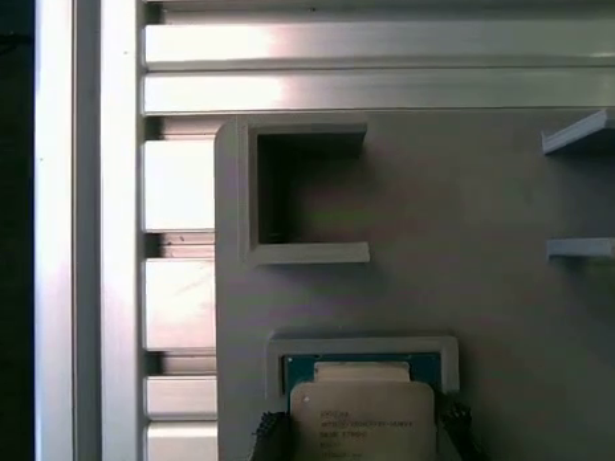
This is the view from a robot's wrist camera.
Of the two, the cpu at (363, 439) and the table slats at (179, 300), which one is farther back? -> The table slats
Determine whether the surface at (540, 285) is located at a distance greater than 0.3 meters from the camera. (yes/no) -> No
